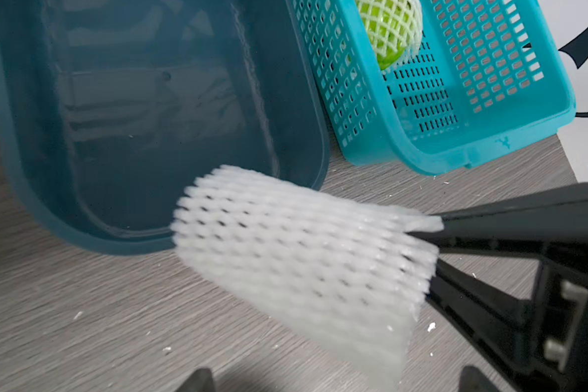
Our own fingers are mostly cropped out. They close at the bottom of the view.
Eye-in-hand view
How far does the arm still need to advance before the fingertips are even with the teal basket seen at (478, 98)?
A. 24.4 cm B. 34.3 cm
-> B.
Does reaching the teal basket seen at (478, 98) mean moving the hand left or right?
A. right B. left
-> A.
